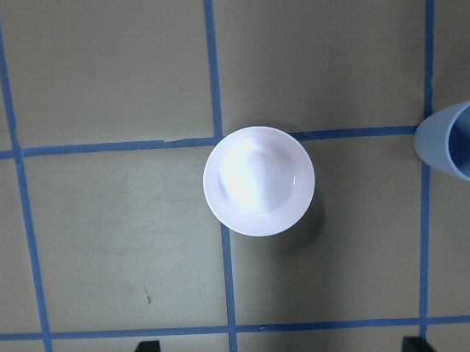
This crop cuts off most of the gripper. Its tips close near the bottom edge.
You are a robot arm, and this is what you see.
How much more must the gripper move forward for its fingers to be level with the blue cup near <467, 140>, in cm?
It's 30.8 cm.
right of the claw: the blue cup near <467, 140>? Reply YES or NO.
YES
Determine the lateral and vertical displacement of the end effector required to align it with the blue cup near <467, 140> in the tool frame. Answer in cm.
It's 24.4 cm right and 10.1 cm up in the gripper's frame.
